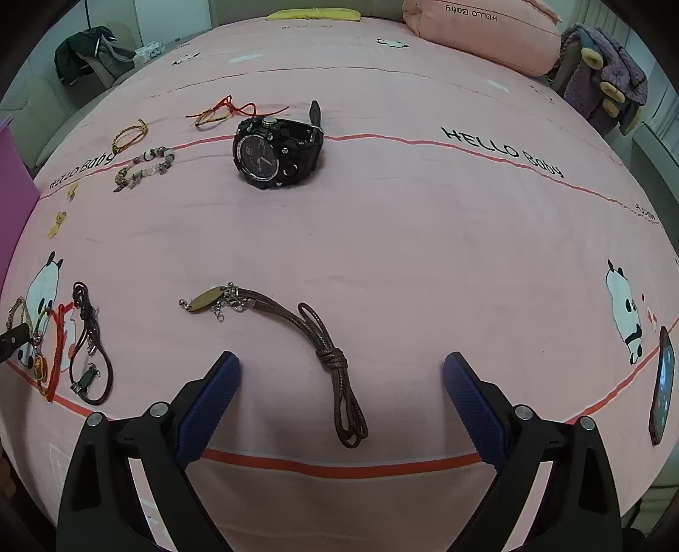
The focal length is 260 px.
Q1. Depth to the spot at (449,268), please.
A1. 14.9 cm

Q2. The spot at (180,140) or the spot at (203,316), which one's closer?
A2. the spot at (203,316)

Q3. depth of the spot at (228,499)
A3. 8.6 cm

Q4. Between the spot at (317,134) and the spot at (439,413), which is at greater depth?
A4. the spot at (317,134)

Q5. Tell me the distance from the camera to the spot at (339,460).
A5. 9.9 cm

Q6. Any idea how far the spot at (203,316) is from the spot at (180,140)?
A6. 21.2 cm

